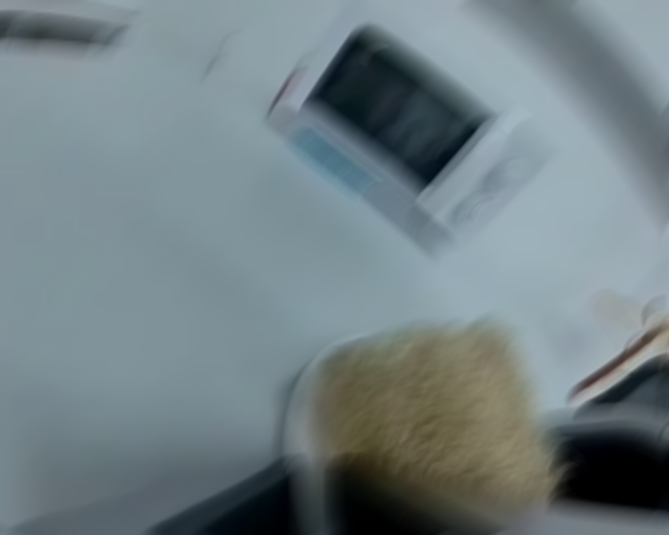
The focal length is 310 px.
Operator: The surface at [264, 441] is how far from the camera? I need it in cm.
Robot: Roughly 10 cm.
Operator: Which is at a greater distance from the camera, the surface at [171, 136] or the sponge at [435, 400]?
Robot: The surface at [171, 136].
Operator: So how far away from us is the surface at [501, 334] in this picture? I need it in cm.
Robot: Roughly 11 cm.
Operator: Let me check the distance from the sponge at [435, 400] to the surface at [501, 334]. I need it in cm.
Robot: Roughly 4 cm.
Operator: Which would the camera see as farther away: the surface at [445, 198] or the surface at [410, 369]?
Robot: The surface at [445, 198].
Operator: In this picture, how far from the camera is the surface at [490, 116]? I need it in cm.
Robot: Roughly 47 cm.
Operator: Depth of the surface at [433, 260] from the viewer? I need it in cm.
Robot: Roughly 48 cm.
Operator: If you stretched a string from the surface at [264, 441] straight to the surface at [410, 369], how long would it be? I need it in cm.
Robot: Roughly 6 cm.
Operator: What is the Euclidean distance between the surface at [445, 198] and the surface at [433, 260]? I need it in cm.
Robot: Roughly 12 cm.
